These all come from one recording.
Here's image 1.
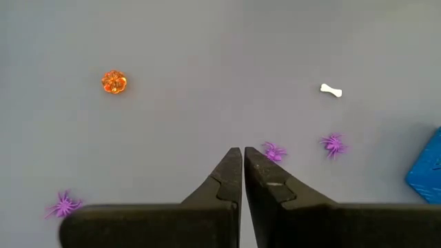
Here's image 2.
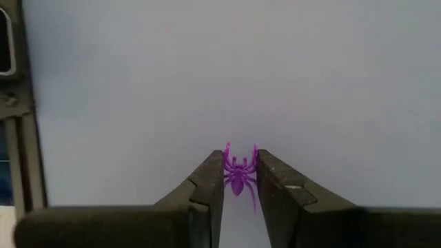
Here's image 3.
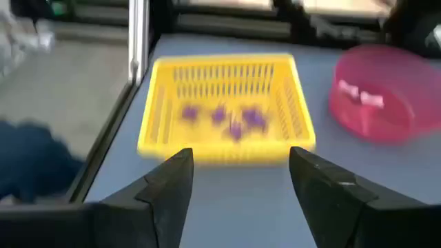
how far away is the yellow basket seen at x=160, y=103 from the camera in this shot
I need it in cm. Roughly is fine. about 24 centimeters
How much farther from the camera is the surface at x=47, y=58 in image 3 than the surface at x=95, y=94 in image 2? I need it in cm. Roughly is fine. 128 centimeters
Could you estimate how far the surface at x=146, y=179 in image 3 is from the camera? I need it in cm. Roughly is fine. about 7 centimeters
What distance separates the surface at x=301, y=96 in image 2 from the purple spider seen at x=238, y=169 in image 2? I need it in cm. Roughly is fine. about 5 centimeters
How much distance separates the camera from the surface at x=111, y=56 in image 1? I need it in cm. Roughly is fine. about 24 centimeters
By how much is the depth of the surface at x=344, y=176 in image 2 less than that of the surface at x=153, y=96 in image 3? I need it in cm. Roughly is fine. 11 centimeters
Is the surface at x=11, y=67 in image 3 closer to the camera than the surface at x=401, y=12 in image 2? no
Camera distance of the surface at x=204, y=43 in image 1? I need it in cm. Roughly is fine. about 26 centimeters
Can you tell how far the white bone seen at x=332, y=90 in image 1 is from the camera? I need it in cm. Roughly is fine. about 26 centimeters
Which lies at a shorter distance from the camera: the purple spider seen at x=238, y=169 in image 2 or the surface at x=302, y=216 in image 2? the surface at x=302, y=216 in image 2
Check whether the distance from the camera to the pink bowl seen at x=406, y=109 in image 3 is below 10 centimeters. no
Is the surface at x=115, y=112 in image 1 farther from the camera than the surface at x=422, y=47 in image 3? no
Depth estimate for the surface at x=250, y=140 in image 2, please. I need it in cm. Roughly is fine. about 12 centimeters
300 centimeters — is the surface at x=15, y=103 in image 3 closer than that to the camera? yes
